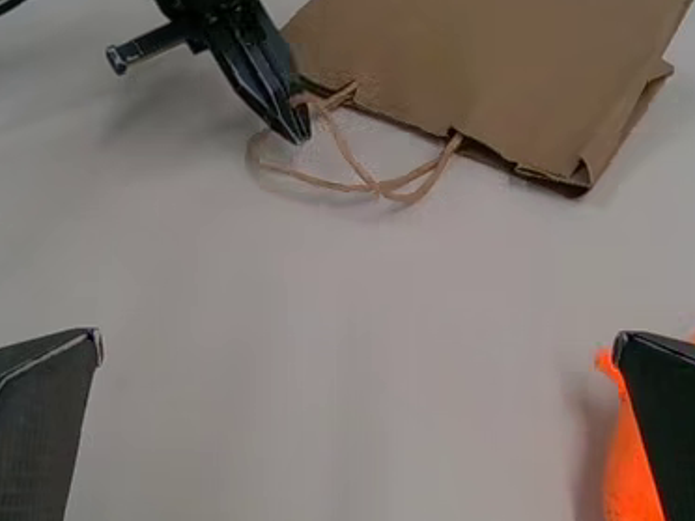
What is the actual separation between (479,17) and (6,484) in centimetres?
40.4

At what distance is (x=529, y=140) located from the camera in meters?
0.38

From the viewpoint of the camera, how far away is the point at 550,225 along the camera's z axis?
349 millimetres

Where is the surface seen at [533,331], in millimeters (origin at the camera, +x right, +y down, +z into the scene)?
(73, 28, 298)

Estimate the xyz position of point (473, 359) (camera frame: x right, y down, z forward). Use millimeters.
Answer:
(48, 38, 286)

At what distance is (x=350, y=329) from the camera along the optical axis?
295 mm

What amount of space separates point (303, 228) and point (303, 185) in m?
0.03

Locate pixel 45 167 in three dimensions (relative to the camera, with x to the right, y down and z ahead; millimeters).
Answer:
(-155, -48, 374)

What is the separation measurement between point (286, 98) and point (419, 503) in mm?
212

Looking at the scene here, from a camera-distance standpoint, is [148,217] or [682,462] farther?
[148,217]

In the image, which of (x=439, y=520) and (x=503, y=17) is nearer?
(x=439, y=520)

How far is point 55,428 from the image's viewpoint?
3.23 inches

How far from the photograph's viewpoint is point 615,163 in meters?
0.39

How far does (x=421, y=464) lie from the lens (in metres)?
0.25

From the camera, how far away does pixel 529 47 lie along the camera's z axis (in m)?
0.41

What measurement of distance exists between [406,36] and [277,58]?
9.2cm

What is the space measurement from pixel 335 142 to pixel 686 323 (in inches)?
7.46

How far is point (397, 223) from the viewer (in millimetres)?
344

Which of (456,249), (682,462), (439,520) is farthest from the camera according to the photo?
(456,249)

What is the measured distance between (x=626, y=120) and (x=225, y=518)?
0.977 feet

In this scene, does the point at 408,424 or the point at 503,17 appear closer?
the point at 408,424

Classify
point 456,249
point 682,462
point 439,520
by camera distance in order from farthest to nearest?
point 456,249, point 439,520, point 682,462

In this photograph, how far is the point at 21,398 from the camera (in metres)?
0.07
